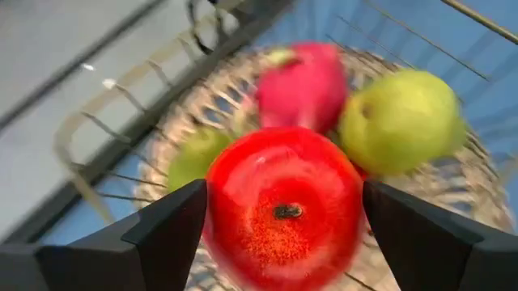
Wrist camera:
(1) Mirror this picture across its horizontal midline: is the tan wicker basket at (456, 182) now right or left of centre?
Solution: right
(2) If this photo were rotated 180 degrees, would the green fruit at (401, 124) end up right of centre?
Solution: no
